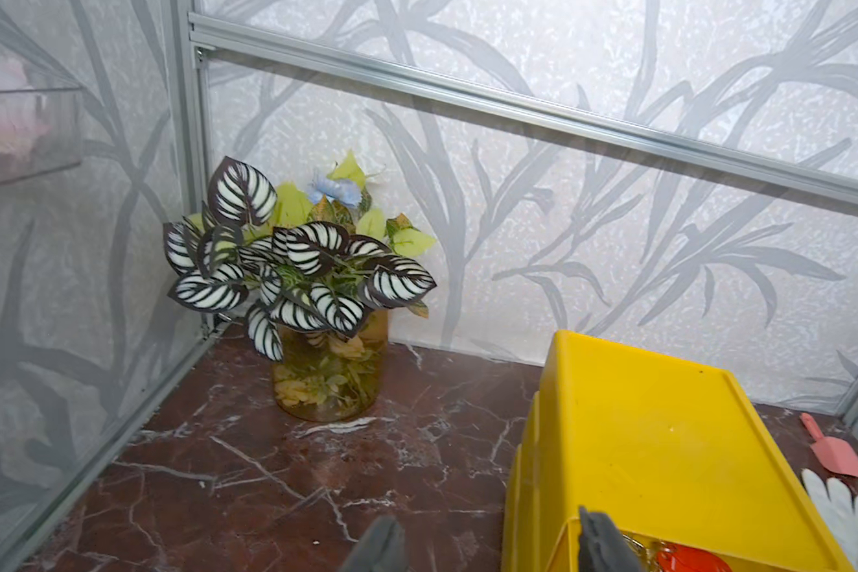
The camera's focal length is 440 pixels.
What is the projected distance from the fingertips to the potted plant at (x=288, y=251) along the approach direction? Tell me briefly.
28 centimeters ahead.
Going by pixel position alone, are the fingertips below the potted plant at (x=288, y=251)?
Yes.
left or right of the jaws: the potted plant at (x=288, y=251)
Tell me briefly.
I'd say left.
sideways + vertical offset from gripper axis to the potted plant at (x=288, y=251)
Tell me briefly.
Move 17 centimeters left and 5 centimeters down.
